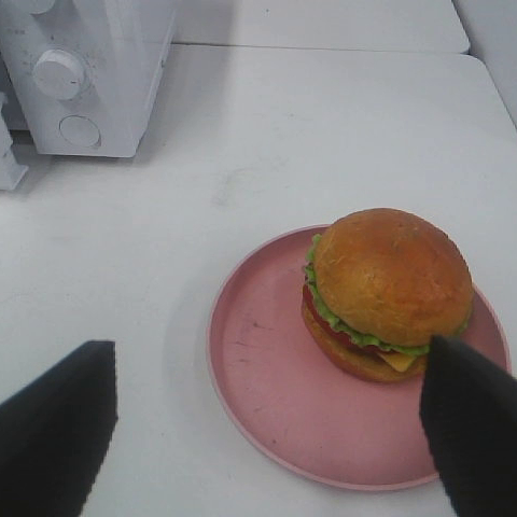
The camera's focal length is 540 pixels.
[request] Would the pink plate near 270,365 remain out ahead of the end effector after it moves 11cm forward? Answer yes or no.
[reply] Yes.
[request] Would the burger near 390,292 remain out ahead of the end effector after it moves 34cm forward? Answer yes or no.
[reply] No.
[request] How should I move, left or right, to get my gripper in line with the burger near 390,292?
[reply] Right.
